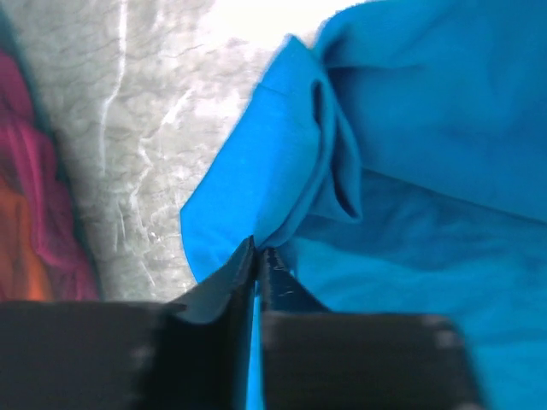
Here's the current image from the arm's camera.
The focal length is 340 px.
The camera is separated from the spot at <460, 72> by 112mm.
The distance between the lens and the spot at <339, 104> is 128mm.
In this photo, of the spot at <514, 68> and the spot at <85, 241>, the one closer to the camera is the spot at <514, 68>.
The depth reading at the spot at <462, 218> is 136mm.
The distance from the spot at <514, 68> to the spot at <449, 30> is 25mm.
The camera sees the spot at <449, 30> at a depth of 107mm.
